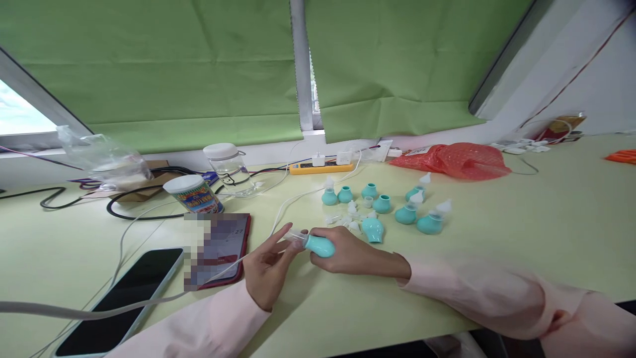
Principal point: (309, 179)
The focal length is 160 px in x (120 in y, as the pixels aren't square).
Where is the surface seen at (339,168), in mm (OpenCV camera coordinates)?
(101, -49, 535)

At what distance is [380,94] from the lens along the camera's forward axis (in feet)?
1.591

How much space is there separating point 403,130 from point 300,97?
404mm

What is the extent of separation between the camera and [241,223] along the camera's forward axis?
33.8 centimetres

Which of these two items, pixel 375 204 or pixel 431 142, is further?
pixel 431 142

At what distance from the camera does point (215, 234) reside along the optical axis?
0.323 metres

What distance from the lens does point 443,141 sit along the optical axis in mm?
643

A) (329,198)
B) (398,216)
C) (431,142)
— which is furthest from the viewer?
(431,142)

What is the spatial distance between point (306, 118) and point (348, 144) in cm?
20.5

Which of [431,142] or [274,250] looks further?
[431,142]

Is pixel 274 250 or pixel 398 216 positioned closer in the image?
pixel 274 250

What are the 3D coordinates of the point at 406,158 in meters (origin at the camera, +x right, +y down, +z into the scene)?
(0.337, -0.099, 0.549)

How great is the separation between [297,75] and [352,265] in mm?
652

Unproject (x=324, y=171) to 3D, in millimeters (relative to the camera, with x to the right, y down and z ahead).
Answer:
(52, -38, 537)

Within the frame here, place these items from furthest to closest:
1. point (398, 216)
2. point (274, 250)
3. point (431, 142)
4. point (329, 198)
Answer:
point (431, 142) > point (329, 198) > point (398, 216) > point (274, 250)

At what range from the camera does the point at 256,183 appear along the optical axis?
49.5 centimetres

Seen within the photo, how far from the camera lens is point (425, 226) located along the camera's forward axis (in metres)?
0.294

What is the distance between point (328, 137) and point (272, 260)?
0.518m

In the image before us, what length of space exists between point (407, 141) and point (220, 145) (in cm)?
68.6

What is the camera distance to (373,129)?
55.1 cm

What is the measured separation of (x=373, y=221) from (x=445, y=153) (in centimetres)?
35.7

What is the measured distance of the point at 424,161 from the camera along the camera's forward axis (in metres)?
0.504

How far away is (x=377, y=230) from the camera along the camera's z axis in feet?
0.953
